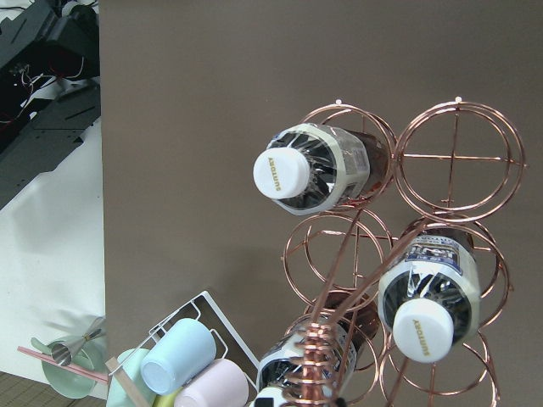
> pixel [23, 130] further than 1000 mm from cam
Nope
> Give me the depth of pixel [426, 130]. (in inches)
20.1 in
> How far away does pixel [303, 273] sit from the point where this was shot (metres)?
0.589 m
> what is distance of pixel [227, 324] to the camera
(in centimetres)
62.8 cm
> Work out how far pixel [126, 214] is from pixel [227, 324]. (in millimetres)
238 mm
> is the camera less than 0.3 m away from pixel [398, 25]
Nope
